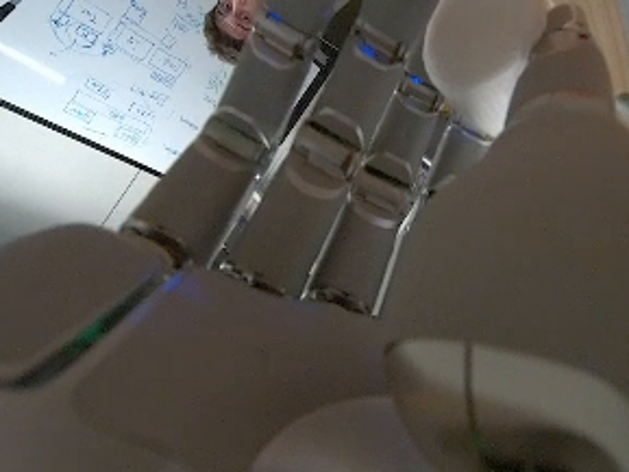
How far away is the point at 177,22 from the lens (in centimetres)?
188.8

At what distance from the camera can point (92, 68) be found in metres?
1.89

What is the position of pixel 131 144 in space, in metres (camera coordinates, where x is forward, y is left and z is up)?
(2.088, 0.691, 0.344)

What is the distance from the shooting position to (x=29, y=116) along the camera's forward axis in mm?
1916

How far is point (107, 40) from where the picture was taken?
6.060ft

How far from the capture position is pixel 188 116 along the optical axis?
2110 mm

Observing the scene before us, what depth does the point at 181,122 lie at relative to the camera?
211.6cm

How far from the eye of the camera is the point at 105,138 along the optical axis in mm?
2043

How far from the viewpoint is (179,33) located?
191.3 centimetres

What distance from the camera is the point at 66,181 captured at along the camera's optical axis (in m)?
2.34
